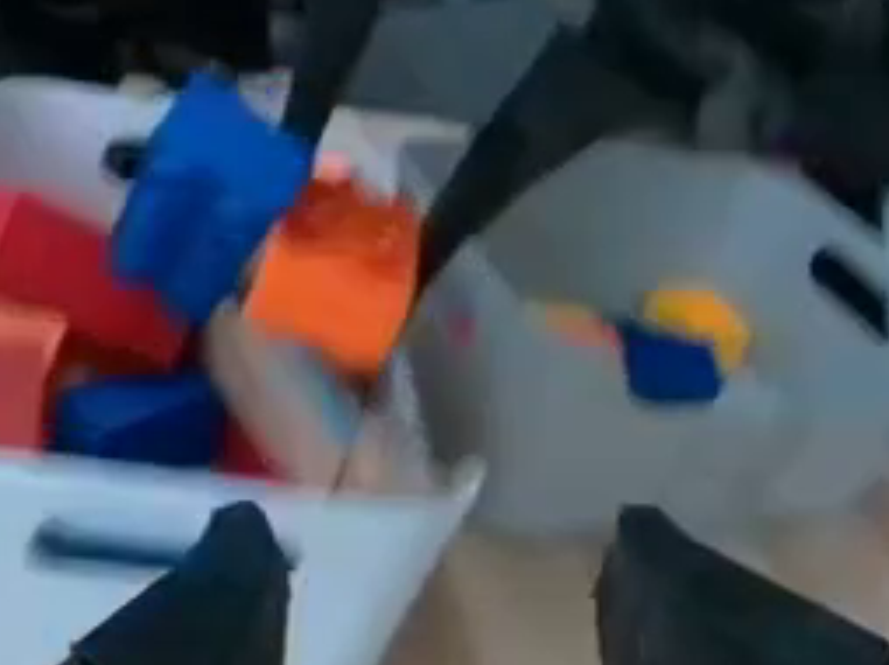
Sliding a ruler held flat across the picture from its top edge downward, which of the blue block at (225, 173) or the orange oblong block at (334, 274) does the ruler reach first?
the blue block
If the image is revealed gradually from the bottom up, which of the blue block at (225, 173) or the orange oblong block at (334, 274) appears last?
the blue block
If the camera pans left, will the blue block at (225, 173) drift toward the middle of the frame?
yes
